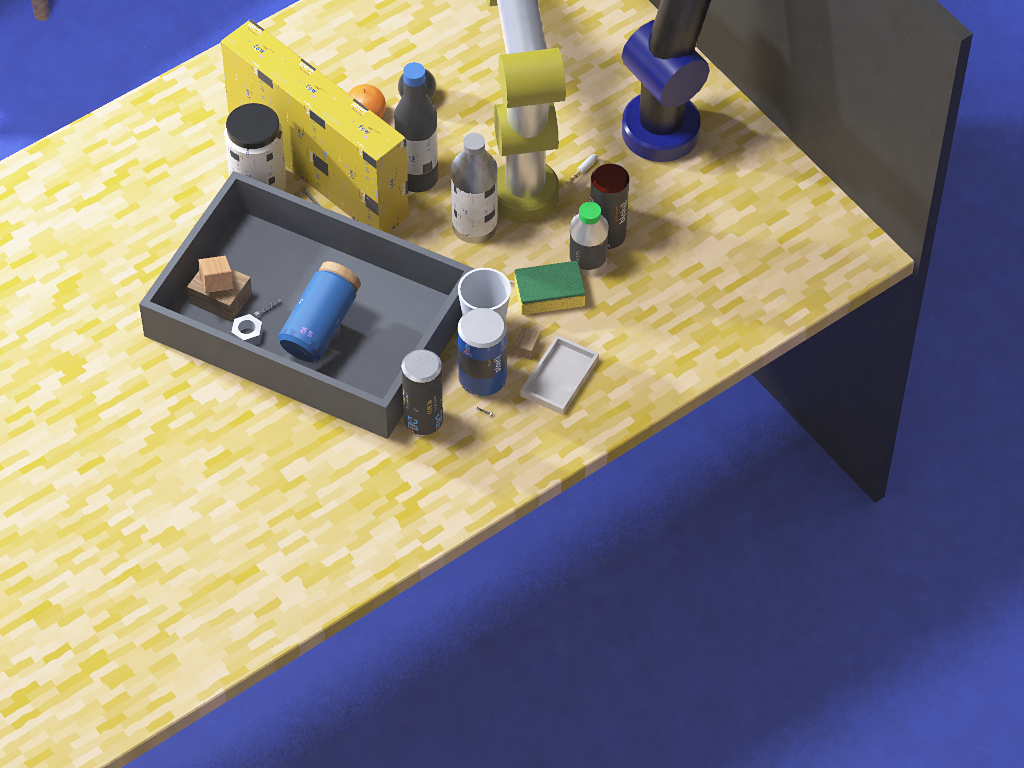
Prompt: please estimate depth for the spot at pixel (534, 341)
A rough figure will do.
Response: Seen from the camera, the spot at pixel (534, 341) lies at a depth of 4.3 meters.

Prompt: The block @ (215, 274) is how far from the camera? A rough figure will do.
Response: The block @ (215, 274) lies at roughly 4.3 meters from the camera.

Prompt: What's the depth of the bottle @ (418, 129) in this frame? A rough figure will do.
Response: In camera coordinates, the bottle @ (418, 129) has a depth of 4.3 meters.

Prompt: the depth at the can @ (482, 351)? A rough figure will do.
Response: The estimated depth of the can @ (482, 351) from the camera is 4.2 meters.

